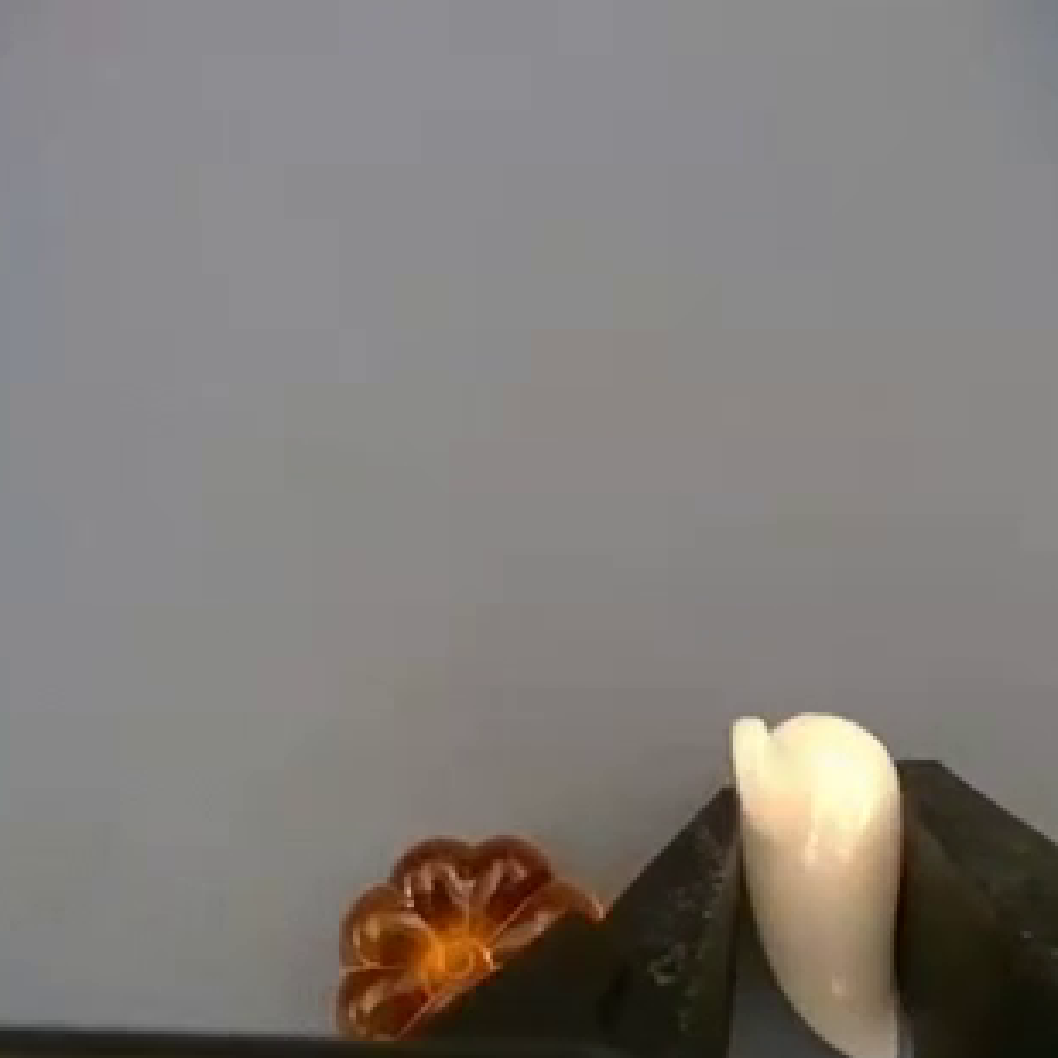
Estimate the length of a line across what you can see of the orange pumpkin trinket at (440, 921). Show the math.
Physical size ≈ 2.1 cm
Edges: (341, 982), (546, 858)
Size in the image = sqrt((546 - 341)^2 + (982 - 858)^2) = 240 px
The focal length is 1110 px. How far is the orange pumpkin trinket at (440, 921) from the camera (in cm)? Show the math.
Distance = focal length * physical size / size in the image = 1110 * 2.1 / 240 = 9.7 cm
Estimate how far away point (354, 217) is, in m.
0.135
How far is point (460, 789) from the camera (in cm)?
11.3
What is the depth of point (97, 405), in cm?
12.4
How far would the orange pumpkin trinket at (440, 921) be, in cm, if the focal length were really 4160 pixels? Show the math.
Distance = focal length * physical size / size in the image = 4160 * 2.1 / 240 = 36.4 cm
